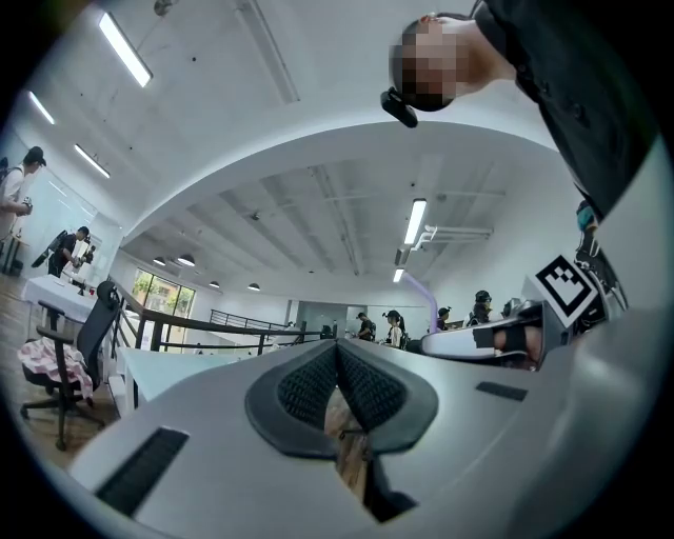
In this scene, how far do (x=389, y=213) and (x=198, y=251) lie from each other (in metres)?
7.679

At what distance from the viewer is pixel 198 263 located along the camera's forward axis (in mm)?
6698

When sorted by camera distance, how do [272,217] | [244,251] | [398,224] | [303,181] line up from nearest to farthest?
[303,181], [398,224], [272,217], [244,251]

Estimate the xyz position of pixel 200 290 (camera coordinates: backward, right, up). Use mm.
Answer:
(-6828, -7094, -1323)

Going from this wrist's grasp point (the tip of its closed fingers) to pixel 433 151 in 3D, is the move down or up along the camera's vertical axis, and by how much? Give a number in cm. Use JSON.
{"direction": "up", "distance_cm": 76.0}

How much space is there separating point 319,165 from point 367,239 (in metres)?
2.418

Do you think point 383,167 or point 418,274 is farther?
point 418,274

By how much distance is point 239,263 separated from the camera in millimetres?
6996

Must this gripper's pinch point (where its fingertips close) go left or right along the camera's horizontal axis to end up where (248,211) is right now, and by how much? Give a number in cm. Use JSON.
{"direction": "left", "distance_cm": 225.0}

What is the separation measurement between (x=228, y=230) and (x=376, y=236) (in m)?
4.647

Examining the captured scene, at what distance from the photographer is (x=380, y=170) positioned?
88.72 inches

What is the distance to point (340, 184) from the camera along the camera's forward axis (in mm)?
2535

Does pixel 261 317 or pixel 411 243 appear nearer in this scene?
pixel 411 243

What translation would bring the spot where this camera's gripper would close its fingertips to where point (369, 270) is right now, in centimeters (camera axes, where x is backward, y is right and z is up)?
(-595.6, 129.7, -14.1)

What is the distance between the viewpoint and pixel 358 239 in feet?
13.853

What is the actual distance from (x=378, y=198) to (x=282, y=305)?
614.5 centimetres

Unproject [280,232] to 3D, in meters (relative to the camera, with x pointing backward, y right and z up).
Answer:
(-4.651, -1.675, 1.008)

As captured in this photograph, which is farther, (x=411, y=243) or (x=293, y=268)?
(x=293, y=268)

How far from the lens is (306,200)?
3.045 meters

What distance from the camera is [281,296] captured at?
703.6 cm

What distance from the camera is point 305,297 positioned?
22.536 feet

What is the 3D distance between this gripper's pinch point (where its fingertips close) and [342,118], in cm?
115.2

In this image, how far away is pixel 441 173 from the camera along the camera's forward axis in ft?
6.679

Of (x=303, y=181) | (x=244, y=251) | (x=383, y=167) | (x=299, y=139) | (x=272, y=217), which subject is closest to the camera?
(x=299, y=139)

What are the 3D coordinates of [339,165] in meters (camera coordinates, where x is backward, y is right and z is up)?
(-2.256, 0.065, 1.563)

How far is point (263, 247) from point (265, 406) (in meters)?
6.244

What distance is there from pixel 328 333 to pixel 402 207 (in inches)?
127.20
